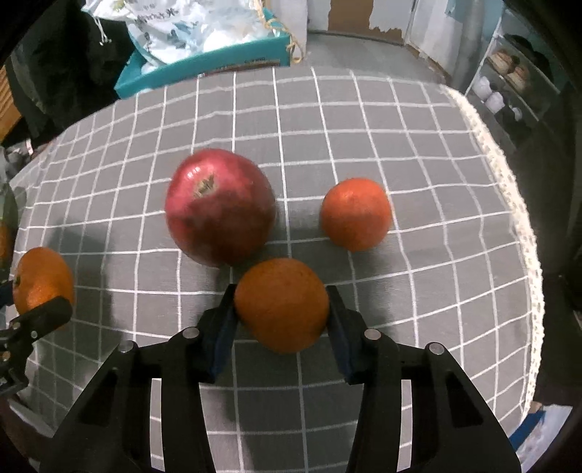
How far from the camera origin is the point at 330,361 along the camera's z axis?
121mm

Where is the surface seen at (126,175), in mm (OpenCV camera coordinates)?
(-154, -60, 178)

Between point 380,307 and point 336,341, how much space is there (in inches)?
2.62

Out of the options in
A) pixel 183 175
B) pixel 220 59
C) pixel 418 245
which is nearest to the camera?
pixel 183 175

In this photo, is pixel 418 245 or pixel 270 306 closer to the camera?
pixel 270 306

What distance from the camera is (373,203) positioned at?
0.378ft

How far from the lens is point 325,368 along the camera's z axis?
0.120m

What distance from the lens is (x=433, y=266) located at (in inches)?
5.24

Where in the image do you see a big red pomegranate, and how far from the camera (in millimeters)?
[220, 206], 103 millimeters

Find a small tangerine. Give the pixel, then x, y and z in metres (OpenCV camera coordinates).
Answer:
[282, 304], at (0.000, 0.028, 0.088)

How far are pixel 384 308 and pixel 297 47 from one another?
0.448 m

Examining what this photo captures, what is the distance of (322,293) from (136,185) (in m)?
0.188

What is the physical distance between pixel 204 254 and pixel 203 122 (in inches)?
5.66

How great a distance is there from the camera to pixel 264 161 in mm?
175

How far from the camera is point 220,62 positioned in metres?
0.304

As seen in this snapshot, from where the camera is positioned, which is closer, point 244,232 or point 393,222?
point 244,232

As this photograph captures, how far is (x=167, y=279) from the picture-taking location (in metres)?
0.146

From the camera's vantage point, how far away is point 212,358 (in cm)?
6.4

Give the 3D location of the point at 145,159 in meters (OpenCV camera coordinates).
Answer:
(-0.133, -0.074, 0.182)
